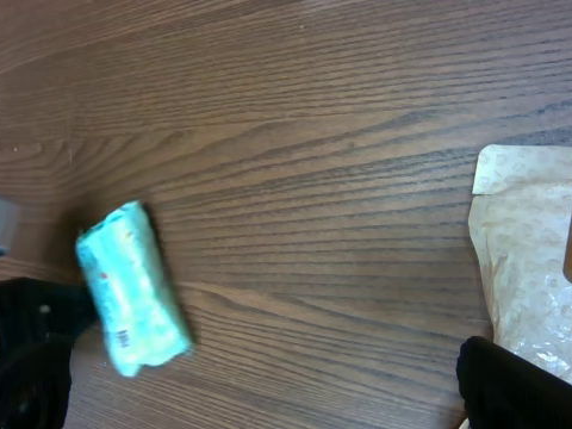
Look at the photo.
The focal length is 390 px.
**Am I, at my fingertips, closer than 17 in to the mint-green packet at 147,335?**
Yes.

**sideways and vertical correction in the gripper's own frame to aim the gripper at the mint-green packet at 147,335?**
Left: 4.0 in; down: 5.5 in.

